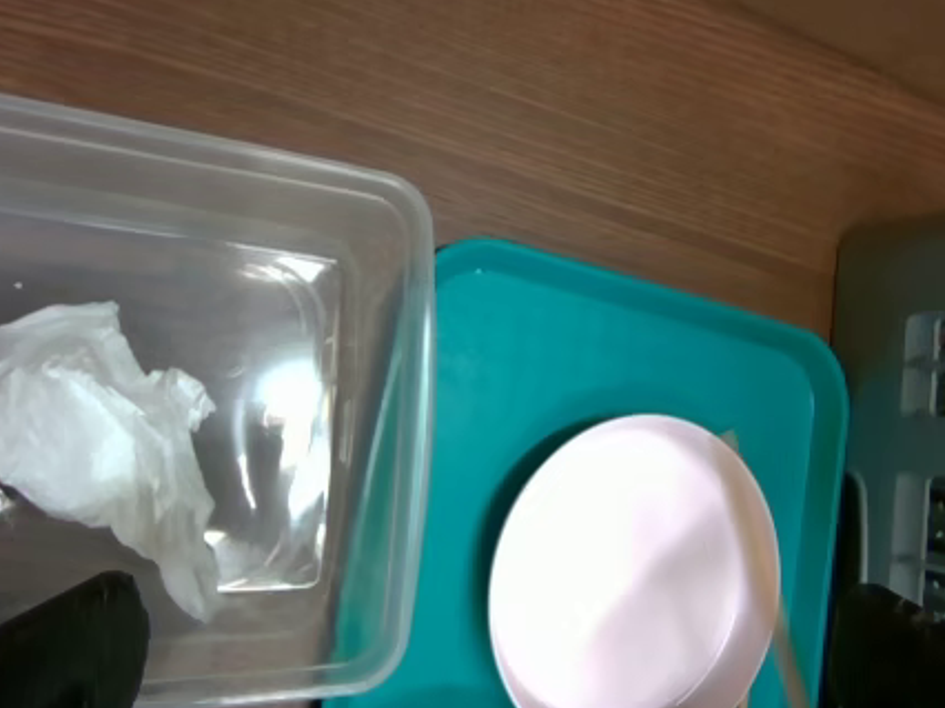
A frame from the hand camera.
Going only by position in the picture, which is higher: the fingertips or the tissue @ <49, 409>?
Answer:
The tissue @ <49, 409> is higher in the picture.
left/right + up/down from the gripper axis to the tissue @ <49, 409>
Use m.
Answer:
Go 0.159 m left and 0.058 m down.
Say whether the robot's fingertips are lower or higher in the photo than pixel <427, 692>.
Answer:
In the photo, the robot's fingertips appear higher than pixel <427, 692>.
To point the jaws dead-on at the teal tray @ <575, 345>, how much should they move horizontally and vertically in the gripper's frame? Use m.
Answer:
Move 0.046 m right and 0.100 m down.
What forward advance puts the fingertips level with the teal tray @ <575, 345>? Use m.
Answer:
0.297 m.
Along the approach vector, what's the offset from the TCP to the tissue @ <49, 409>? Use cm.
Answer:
15.2 cm ahead.
